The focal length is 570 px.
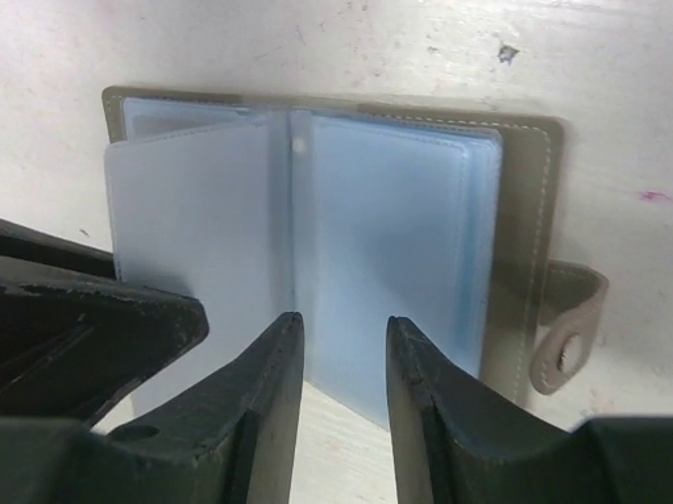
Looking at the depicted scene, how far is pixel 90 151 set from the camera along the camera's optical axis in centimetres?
23.0

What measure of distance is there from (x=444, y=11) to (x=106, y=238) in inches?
6.54

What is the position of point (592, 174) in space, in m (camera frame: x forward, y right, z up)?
(0.152, 0.069, 0.021)

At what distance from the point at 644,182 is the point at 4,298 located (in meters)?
0.15

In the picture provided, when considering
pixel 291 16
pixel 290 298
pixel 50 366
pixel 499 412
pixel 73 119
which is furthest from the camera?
pixel 73 119

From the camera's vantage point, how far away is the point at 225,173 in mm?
165

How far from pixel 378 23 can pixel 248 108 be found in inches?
2.01

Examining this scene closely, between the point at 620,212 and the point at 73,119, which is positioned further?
the point at 73,119

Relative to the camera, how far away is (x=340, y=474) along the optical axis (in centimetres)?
23.3

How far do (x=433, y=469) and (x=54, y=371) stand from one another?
102 millimetres

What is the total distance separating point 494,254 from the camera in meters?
0.17

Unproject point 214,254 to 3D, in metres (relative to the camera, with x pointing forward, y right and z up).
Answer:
(0.168, -0.036, -0.001)

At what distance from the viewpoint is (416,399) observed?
0.288ft

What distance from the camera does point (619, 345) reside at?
6.48 inches

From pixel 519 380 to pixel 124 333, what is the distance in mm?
120

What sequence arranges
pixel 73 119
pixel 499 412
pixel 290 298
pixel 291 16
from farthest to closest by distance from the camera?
pixel 73 119, pixel 290 298, pixel 291 16, pixel 499 412

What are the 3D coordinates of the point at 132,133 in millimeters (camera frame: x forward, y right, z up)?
(206, -73, 42)

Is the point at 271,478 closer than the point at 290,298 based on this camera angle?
Yes

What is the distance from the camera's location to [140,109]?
0.20 metres

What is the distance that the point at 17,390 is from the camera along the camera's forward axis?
0.424 feet

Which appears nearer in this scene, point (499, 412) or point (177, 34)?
point (499, 412)

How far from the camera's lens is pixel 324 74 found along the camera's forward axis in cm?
17.5
